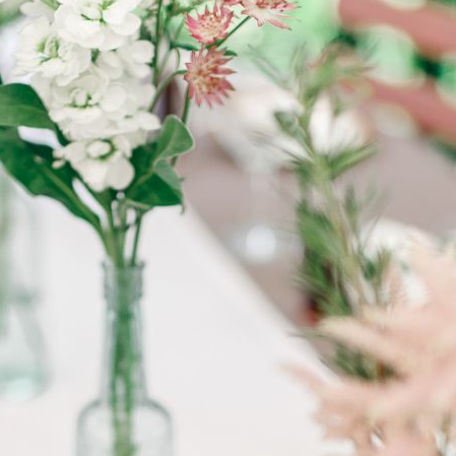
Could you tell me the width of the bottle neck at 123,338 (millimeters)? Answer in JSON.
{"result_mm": 16}
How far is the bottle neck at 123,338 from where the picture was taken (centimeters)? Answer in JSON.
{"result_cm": 68.3}
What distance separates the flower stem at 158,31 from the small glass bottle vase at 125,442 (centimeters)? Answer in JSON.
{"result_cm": 18.2}
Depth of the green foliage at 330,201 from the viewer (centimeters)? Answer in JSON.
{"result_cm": 61.8}
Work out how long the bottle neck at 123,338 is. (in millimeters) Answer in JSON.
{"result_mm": 60}
